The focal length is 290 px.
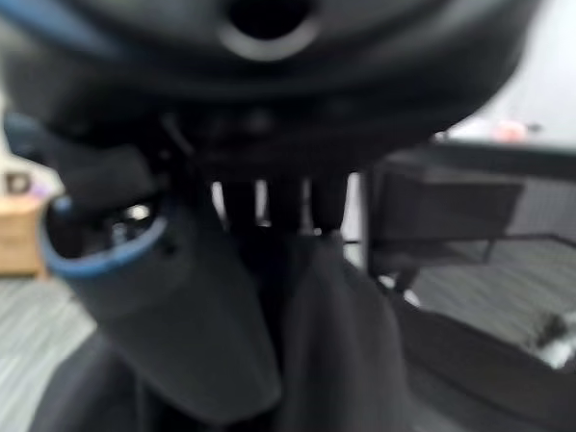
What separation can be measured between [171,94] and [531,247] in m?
0.423

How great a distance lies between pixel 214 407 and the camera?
2.96 inches

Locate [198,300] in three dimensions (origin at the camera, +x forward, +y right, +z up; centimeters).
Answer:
(6.3, -2.0, -1.9)

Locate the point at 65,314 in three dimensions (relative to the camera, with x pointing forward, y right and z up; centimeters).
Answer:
(130.3, -103.4, -45.6)

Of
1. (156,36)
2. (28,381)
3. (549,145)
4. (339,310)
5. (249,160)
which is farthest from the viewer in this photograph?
(28,381)

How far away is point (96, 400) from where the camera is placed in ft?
0.278

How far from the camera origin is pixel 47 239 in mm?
57

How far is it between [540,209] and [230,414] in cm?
38.4

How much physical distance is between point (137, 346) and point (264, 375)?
0.112 feet

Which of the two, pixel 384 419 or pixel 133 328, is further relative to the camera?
pixel 384 419

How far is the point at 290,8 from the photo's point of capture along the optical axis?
4.3cm

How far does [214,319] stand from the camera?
66 millimetres

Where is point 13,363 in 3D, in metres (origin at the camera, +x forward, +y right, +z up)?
(1.041, -1.040, -0.559)

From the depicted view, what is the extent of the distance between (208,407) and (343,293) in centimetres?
5.3

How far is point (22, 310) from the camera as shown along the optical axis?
4.336 feet

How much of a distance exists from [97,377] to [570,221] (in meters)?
0.413

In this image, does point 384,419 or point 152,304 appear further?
point 384,419

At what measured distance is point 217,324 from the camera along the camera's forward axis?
2.62 inches

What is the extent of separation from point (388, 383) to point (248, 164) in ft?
0.265

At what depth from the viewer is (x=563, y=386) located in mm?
341

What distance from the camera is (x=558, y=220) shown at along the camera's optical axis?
31.3 centimetres

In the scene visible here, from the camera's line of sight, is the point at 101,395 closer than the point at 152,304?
No

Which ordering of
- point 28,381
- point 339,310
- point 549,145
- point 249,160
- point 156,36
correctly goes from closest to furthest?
point 156,36
point 249,160
point 339,310
point 549,145
point 28,381
